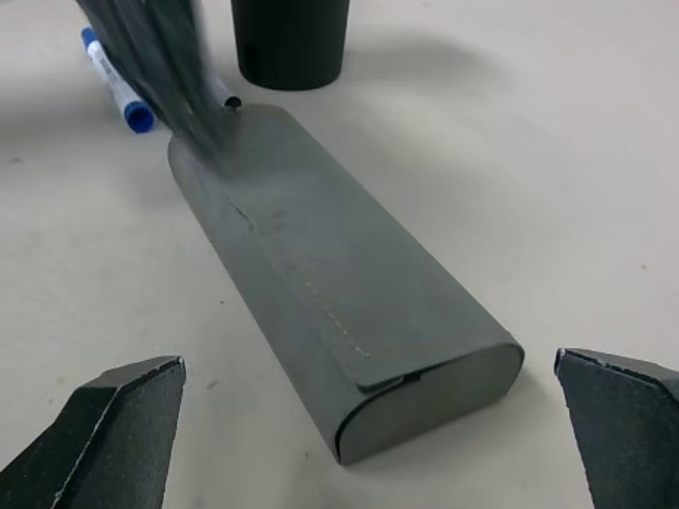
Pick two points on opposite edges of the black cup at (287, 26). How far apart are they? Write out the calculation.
Real span ≈ 5.4 cm
Endpoints: (234, 26), (346, 26)
Span in pixels = 346 − 234 = 112 px
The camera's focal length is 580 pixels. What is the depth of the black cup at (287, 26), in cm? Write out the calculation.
Depth = focal length × real span ÷ span in pixels = 580 × 5.4 ÷ 112 = 28.0 cm
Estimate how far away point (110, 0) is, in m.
0.154
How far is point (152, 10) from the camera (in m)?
0.156
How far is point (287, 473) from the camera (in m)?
0.152
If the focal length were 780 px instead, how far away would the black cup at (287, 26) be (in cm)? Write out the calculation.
Depth = focal length × real span ÷ span in pixels = 780 × 5.4 ÷ 112 = 37.6 cm
